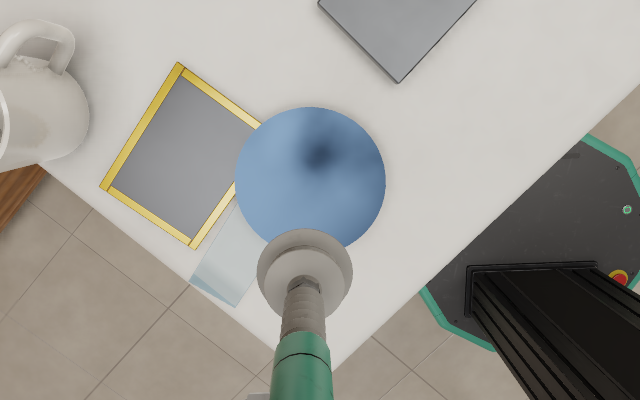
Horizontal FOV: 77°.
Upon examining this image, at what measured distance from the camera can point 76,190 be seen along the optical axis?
357mm

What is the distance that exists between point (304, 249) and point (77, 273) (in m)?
1.264

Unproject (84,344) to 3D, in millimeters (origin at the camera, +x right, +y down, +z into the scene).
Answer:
(-733, 450, 1251)

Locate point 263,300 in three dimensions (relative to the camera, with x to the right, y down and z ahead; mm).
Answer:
(-53, 95, 380)

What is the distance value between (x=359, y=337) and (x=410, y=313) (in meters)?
0.892

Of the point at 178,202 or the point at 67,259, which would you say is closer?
the point at 178,202

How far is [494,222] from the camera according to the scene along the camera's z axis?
89.4 cm

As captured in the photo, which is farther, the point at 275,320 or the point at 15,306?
the point at 15,306

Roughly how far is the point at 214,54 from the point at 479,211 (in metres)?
0.264

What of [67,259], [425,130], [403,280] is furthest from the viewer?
[67,259]

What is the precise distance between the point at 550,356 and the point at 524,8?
0.518 m

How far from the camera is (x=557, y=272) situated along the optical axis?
886 mm

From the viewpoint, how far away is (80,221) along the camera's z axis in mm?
1155

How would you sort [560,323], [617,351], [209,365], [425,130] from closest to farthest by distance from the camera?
[425,130] → [617,351] → [560,323] → [209,365]

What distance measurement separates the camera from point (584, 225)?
89.5cm

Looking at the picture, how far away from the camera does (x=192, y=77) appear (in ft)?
1.077

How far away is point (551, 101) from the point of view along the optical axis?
0.336m

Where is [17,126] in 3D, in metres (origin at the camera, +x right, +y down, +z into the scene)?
(-0.191, -0.046, 0.254)

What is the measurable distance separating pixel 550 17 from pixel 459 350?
114.6 centimetres

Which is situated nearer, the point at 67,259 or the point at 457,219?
the point at 457,219

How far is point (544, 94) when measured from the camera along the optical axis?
33.4 centimetres

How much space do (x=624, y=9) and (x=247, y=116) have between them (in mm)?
313

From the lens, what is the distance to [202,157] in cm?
34.4
